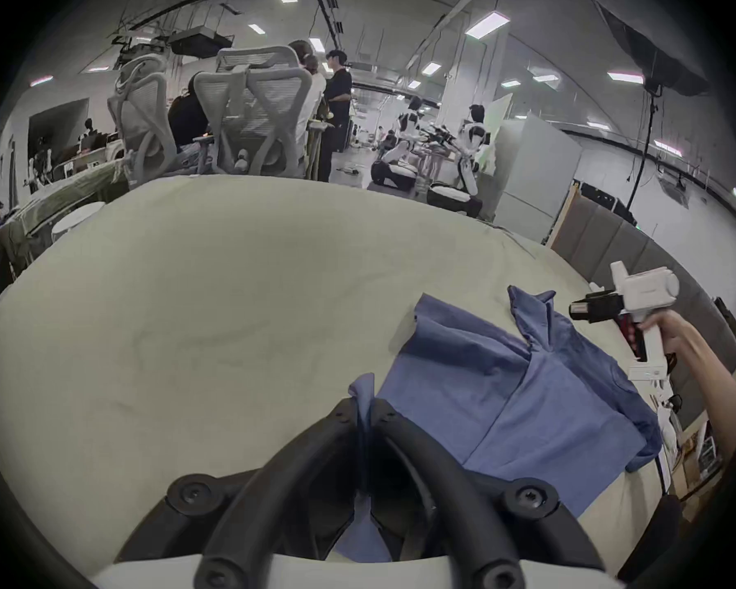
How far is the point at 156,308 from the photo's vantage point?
20.5 cm

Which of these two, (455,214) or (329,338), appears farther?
(455,214)

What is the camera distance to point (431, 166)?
3393mm

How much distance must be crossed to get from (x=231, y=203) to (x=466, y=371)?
61.3 cm

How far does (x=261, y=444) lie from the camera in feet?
0.459

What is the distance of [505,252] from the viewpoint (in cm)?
65.3

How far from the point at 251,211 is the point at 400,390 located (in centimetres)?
49.1

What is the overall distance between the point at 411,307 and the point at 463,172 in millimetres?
2928

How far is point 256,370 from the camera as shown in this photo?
0.189 m

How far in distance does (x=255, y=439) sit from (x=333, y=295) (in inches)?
7.69

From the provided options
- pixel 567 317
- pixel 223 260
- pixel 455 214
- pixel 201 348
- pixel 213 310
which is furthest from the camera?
pixel 455 214

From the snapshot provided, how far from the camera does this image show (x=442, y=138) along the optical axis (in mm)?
2285

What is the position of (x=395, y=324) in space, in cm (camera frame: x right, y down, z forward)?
(3.4, 3.6, 28.2)

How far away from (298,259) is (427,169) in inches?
150.64

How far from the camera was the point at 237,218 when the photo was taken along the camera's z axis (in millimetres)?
434

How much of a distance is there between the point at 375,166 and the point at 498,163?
72.89 inches

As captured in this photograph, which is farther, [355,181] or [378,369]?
[355,181]

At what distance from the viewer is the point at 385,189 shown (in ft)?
10.757

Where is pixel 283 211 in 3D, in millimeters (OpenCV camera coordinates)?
(-196, -197, 503)

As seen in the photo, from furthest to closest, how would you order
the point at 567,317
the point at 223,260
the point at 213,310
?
1. the point at 567,317
2. the point at 223,260
3. the point at 213,310

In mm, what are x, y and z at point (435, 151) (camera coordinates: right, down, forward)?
(1056, -2224, 3110)

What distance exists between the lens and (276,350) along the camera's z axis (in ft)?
0.694

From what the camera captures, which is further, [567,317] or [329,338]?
[567,317]
